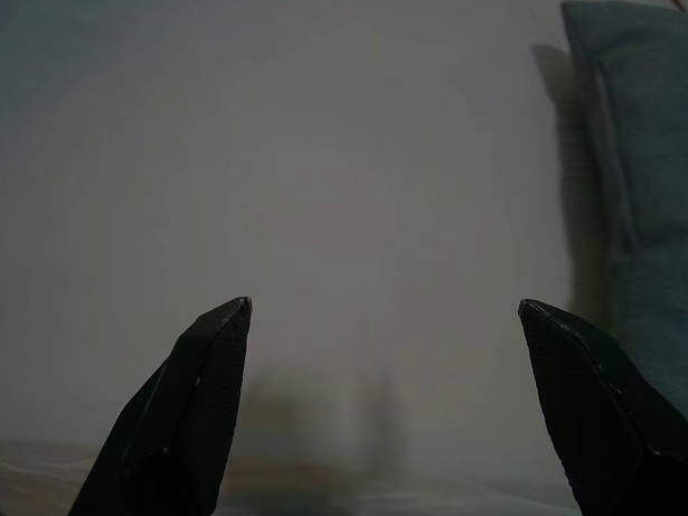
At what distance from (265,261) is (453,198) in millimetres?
151

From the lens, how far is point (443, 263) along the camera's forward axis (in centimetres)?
31.4

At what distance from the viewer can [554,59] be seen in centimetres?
45.4

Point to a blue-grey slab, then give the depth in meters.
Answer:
[650, 214], 0.263 meters

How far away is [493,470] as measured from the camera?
0.247m

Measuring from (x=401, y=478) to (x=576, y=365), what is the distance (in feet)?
0.629

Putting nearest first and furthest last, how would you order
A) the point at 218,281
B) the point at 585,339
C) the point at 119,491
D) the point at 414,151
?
the point at 119,491 → the point at 585,339 → the point at 218,281 → the point at 414,151

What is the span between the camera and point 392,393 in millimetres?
266

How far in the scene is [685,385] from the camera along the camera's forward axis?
8.14 inches

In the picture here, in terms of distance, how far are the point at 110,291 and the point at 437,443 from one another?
22.8 centimetres

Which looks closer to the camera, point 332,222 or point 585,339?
point 585,339

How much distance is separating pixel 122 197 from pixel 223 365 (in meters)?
0.302

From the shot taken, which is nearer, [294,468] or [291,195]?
[294,468]

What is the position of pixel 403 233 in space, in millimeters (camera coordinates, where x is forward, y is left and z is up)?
(328, -43, 18)

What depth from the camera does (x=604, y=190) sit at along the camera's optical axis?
30.9 centimetres

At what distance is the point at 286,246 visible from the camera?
0.321m

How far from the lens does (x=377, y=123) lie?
0.396 m

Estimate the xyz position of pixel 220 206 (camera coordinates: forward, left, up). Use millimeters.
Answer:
(341, 93, 39)
